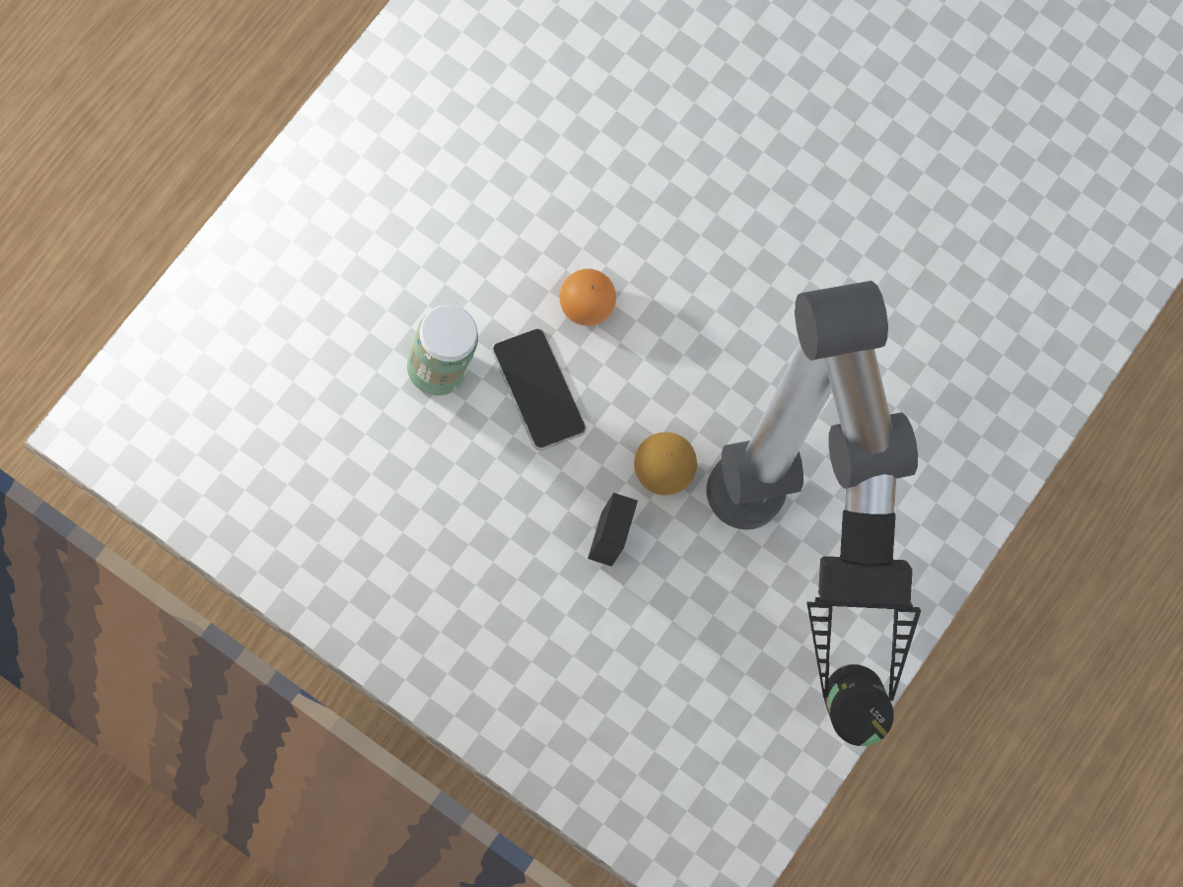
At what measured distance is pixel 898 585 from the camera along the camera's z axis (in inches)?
134.58

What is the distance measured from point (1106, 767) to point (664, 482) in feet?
3.724

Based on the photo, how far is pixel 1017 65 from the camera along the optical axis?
403.1cm

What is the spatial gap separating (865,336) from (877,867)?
1.379 metres

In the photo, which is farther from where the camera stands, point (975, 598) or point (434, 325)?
point (975, 598)

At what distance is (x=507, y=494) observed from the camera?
373.8cm

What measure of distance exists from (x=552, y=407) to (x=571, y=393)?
0.031 metres

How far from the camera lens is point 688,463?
3.717 m

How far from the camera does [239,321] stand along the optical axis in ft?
12.295

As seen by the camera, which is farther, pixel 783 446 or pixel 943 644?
pixel 943 644

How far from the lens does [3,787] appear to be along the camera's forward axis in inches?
166.38

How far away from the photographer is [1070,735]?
14.778 feet

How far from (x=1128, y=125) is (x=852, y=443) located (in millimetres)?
887

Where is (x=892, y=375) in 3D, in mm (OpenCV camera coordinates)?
(393, -88, 3869)

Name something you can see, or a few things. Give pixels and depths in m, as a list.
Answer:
- box (612, 529): 3.649 m

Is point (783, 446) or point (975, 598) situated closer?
point (783, 446)

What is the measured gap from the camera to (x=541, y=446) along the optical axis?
3.755 metres

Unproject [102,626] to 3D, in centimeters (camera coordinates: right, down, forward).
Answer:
(-58.5, 21.9, 354.7)
